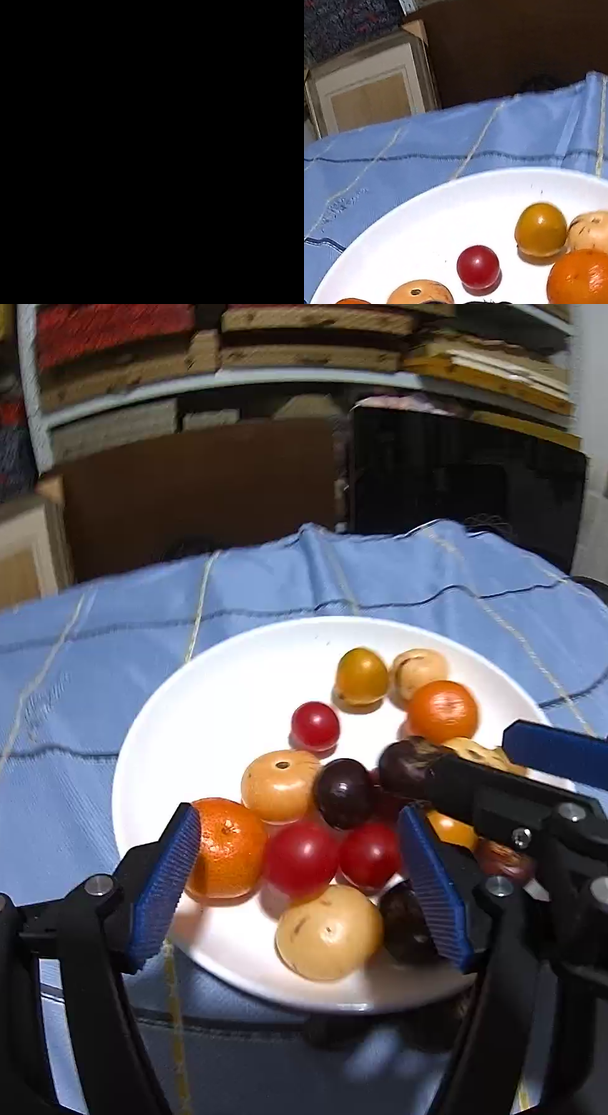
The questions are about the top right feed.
The point at (567,111) further away than the point at (321,22)? No.
What's the distance to the point at (584,205) from the camera position, in cm? Tell me briefly. 23.9 cm.
Need depth of the point at (398,293) from the camera. Give it in cm. Tell me briefly. Depth: 19.7 cm.
